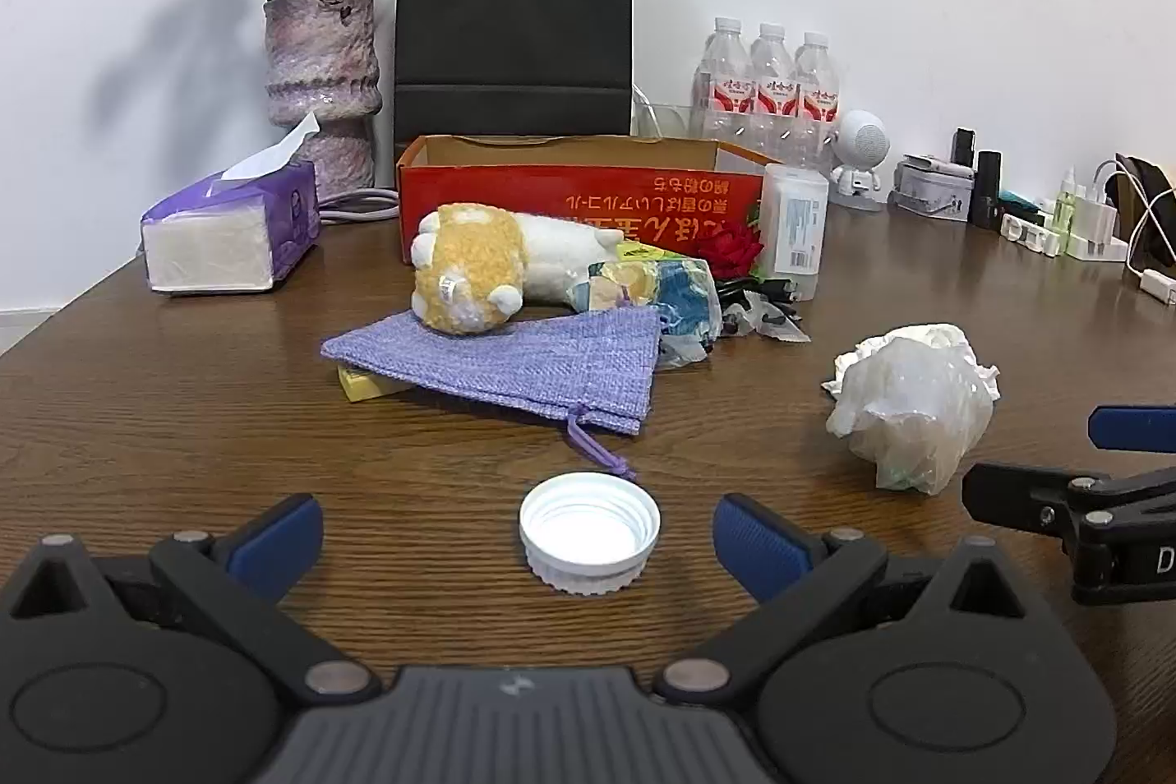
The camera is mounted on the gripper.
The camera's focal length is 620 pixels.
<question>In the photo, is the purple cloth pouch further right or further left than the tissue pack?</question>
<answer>right</answer>
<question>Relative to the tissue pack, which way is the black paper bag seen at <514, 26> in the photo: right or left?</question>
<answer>right</answer>
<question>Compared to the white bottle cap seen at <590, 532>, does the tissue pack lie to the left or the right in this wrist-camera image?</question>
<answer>left</answer>
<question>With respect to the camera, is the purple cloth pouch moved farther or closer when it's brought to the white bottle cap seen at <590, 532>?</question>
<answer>closer</answer>
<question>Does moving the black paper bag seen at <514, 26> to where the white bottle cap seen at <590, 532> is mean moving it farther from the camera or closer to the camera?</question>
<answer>closer</answer>
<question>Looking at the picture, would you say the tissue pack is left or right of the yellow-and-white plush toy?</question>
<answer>left</answer>
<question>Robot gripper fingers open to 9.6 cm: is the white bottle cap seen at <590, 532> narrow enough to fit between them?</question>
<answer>yes</answer>
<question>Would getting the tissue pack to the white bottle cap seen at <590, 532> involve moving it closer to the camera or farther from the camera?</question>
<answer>closer</answer>
